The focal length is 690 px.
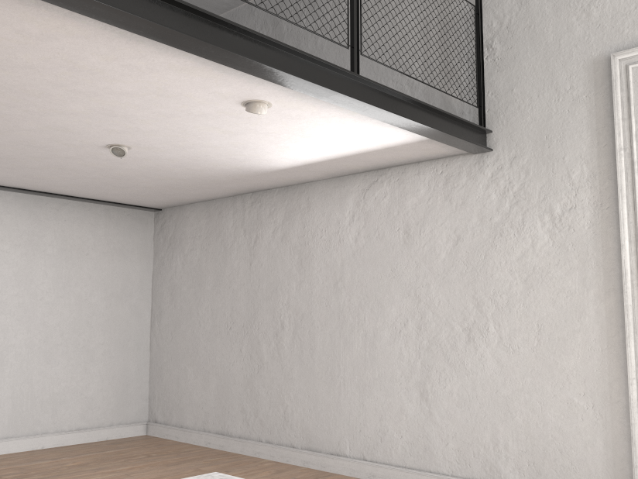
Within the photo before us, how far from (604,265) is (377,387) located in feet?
6.49

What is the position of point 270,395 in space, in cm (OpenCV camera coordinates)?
(-44, 142, 623)

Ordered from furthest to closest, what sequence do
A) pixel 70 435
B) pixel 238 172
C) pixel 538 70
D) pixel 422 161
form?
pixel 70 435
pixel 238 172
pixel 422 161
pixel 538 70

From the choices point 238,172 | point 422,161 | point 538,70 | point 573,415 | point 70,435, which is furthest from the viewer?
point 70,435

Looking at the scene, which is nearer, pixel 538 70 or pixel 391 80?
pixel 538 70

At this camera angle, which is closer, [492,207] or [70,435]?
[492,207]

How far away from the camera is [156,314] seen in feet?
24.6

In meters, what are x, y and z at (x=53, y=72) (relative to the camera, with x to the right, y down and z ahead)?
(-1.34, -0.84, 3.40)

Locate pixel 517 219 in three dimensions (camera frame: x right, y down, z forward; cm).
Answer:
(137, -14, 480)

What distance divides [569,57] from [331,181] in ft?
7.10

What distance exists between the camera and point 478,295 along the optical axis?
494 cm

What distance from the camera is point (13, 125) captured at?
4316 millimetres

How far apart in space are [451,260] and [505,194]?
62cm

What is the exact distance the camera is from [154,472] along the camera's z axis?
18.3 feet

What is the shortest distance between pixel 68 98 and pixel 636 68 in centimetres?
344

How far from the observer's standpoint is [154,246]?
301 inches

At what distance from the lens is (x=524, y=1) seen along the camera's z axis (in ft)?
16.1

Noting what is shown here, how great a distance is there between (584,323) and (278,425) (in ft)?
9.50

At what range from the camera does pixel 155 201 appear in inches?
281

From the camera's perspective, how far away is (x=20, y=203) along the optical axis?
6.55m

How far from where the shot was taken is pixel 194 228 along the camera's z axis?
719 centimetres

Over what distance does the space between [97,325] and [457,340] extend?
12.8ft

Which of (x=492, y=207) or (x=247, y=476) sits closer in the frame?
(x=492, y=207)
